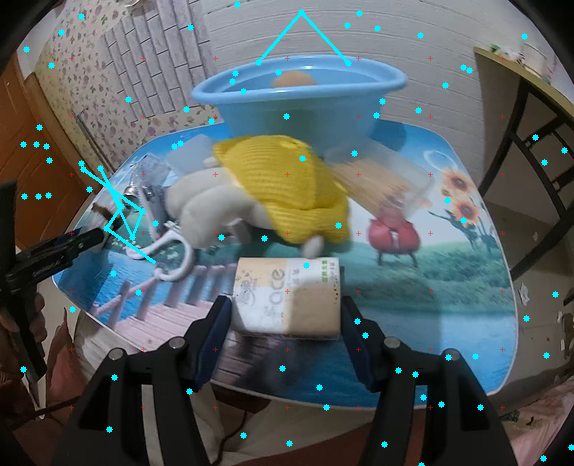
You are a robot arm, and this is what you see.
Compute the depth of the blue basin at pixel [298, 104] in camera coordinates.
Estimated at 6.0 in.
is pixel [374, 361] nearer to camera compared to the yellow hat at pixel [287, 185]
yes
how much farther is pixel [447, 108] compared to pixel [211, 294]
13.5 in.
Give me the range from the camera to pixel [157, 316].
The camera is 5.7 in from pixel [157, 316].
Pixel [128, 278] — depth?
I'd say 6.8 in.
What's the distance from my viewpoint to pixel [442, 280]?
It's roughly 5.2 in from the lens.
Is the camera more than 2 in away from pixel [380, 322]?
yes
